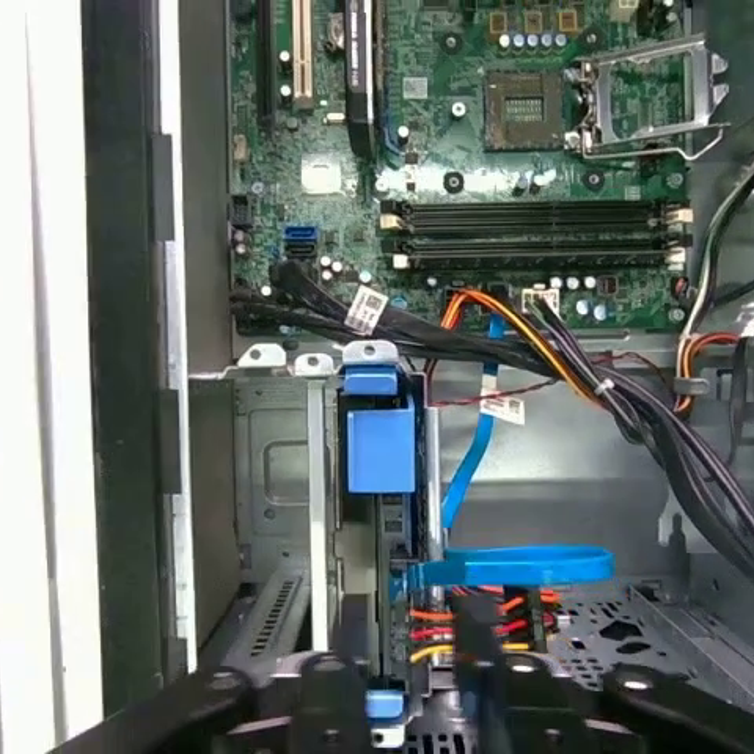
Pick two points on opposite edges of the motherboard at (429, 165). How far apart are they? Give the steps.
Actual size: about 24.3 cm
Edges: (231, 165), (684, 165)
Size in the image = 684 - 231 = 453 px
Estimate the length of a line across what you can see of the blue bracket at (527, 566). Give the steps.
Actual size: about 6.9 cm
Edges: (410, 569), (612, 564)
Size in the image = sqrt((612 - 410)^2 + (569 - 564)^2) = 202 px
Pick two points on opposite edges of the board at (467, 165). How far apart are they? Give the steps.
Actual size: about 24.2 cm
Edges: (231, 165), (682, 165)
Size in the image = 682 - 231 = 451 px
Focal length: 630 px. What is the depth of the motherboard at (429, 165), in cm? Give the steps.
Depth = focal length * actual size / size in the image = 630 * 24.3 / 453 = 33.8 cm
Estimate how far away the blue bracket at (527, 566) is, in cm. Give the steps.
Depth = focal length * actual size / size in the image = 630 * 6.9 / 202 = 21.5 cm
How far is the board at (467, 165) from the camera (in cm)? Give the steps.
Depth = focal length * actual size / size in the image = 630 * 24.2 / 451 = 33.8 cm
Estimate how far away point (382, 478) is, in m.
0.198
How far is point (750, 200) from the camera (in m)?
0.335
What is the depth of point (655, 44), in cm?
32.2
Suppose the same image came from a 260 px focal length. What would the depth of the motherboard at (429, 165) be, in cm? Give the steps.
Depth = focal length * actual size / size in the image = 260 * 24.3 / 453 = 13.9 cm
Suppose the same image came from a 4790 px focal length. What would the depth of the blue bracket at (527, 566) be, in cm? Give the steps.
Depth = focal length * actual size / size in the image = 4790 * 6.9 / 202 = 163.6 cm
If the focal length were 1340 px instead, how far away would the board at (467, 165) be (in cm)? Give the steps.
Depth = focal length * actual size / size in the image = 1340 * 24.2 / 451 = 71.9 cm
